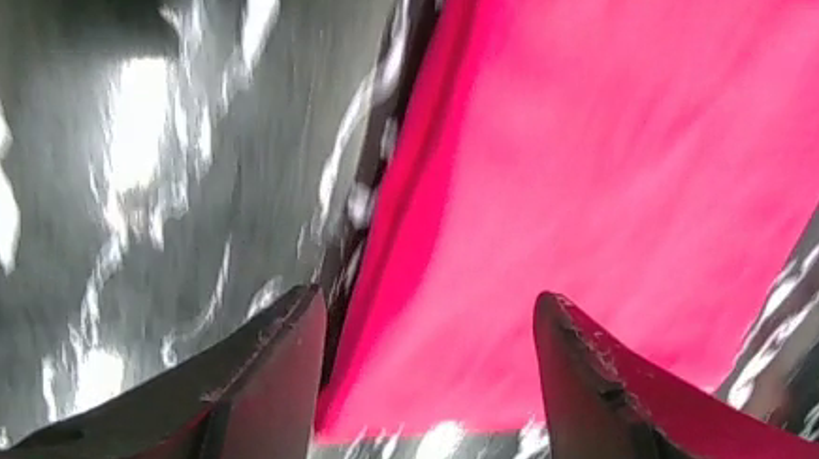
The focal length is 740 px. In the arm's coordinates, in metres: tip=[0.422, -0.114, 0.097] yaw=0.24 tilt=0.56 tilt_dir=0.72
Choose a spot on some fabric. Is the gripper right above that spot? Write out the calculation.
Fabric: pixel (680, 25)
Going straight down, the gripper lands at: (288, 127)
Offset right in the picture ≈ 0.127 m
Offset up in the picture ≈ 0.014 m
Picture right, in the arm's axes = (cos(yaw), sin(yaw)) = (cos(0.24), sin(0.24)) = (0.971, 0.238)
Picture up, in the arm's axes = (-sin(yaw), cos(yaw)) = (-0.238, 0.971)
Move = offset right × picture right + offset up × picture up = 0.127 × (0.971, 0.238) + 0.014 × (-0.238, 0.971) = (0.120, 0.044) m
New position = tip + move = (0.422, -0.114) + (0.120, 0.044) = (0.542, -0.070) m
Distance to move = √(0.120² + 0.044²) = 0.128 m
Lined up (within 0.02 m)? 0.128 ≥ 0.02, so no
